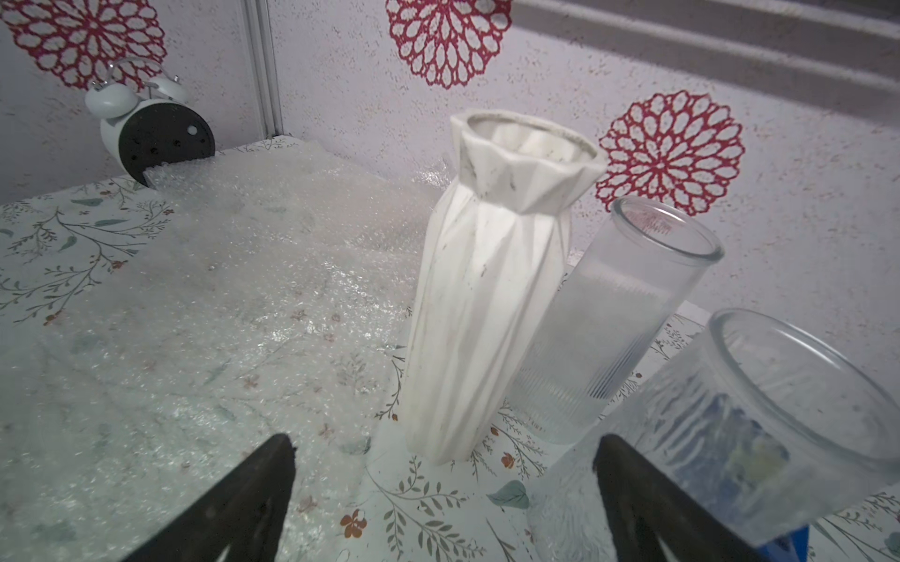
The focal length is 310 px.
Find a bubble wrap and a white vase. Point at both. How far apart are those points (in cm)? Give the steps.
Bubble wrap: pixel (229, 342), depth: about 30.9 cm
White vase: pixel (495, 252), depth: about 13.7 cm
Difference in the image plane: about 24.6 cm
Depth difference = 30.9 - 13.7 = 17.2 cm
Straight-line distance = sqrt(difference in the image plane^2 + depth difference^2) = sqrt(24.6^2 + 17.2^2) = 30.0 cm
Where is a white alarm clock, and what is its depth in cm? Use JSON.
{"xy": [154, 131], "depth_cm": 41.3}
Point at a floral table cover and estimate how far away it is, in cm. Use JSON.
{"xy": [426, 512], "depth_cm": 23.7}
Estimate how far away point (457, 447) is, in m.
0.25
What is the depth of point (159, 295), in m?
0.34
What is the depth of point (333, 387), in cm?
29.5
